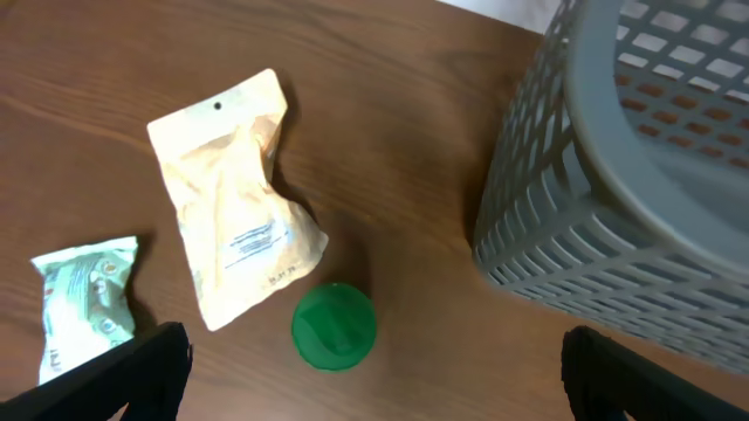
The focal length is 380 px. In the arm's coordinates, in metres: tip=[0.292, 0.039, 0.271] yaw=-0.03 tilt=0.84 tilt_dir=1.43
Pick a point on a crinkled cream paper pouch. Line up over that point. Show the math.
Crinkled cream paper pouch: at (235, 199)
Going straight down, the gripper lands at: (340, 356)
Gap right in the picture ≈ -0.104 m
Gap up in the picture ≈ 0.139 m
Picture right, in the arm's axes = (cos(yaw), sin(yaw)) = (cos(-0.03), sin(-0.03)) = (1.000, -0.030)
Picture up, in the arm's axes = (-sin(yaw), cos(yaw)) = (0.030, 1.000)
Move = gap right × picture right + gap up × picture up = -0.104 × (1.000, -0.030) + 0.139 × (0.030, 1.000) = (-0.100, 0.142) m
New position = tip + move = (0.292, 0.039) + (-0.100, 0.142) = (0.192, 0.181) m
Length of the move = √((-0.100)² + 0.142²) = 0.174 m
Lined up already (within 0.02 m)? 0.174 ≥ 0.02, so no
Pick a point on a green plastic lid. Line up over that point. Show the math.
Green plastic lid: at (334, 328)
Going straight down, the gripper lands at: (340, 356)
Gap right in the picture ≈ -0.007 m
Gap up in the picture ≈ 0.020 m
Picture right, in the arm's axes = (cos(yaw), sin(yaw)) = (cos(-0.03), sin(-0.03)) = (1.000, -0.030)
Picture up, in the arm's axes = (-sin(yaw), cos(yaw)) = (0.030, 1.000)
Move = gap right × picture right + gap up × picture up = -0.007 × (1.000, -0.030) + 0.020 × (0.030, 1.000) = (-0.006, 0.020) m
New position = tip + move = (0.292, 0.039) + (-0.006, 0.020) = (0.286, 0.059) m
Length of the move = √((-0.006)² + 0.020²) = 0.021 m
Lined up already (within 0.02 m)? 0.021 ≥ 0.02, so no
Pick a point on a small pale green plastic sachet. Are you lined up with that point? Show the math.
Small pale green plastic sachet: at (86, 306)
Going straight down, the gripper lands at: (340, 356)
Gap right in the picture ≈ -0.204 m
Gap up in the picture ≈ 0.034 m
Picture right, in the arm's axes = (cos(yaw), sin(yaw)) = (cos(-0.03), sin(-0.03)) = (1.000, -0.030)
Picture up, in the arm's axes = (-sin(yaw), cos(yaw)) = (0.030, 1.000)
Move = gap right × picture right + gap up × picture up = -0.204 × (1.000, -0.030) + 0.034 × (0.030, 1.000) = (-0.203, 0.040) m
New position = tip + move = (0.292, 0.039) + (-0.203, 0.040) = (0.089, 0.079) m
Length of the move = √((-0.203)² + 0.040²) = 0.207 m
Lined up (within 0.02 m)? 0.207 ≥ 0.02, so no
